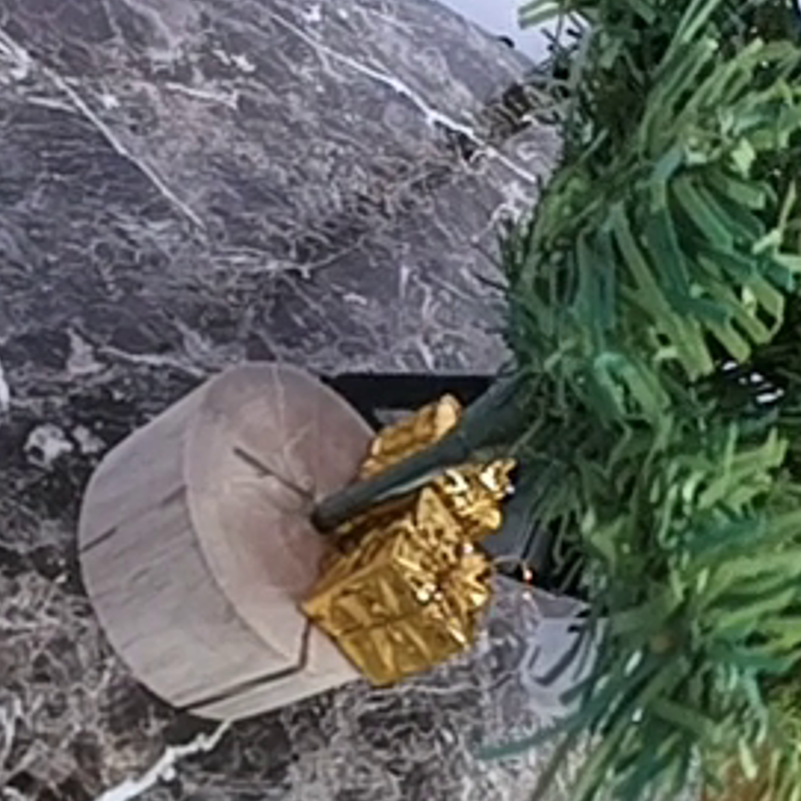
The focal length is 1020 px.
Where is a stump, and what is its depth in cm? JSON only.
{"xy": [202, 551], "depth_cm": 24.8}
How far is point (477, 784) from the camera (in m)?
0.367
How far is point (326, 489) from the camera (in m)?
0.288
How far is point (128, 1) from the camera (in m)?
0.407
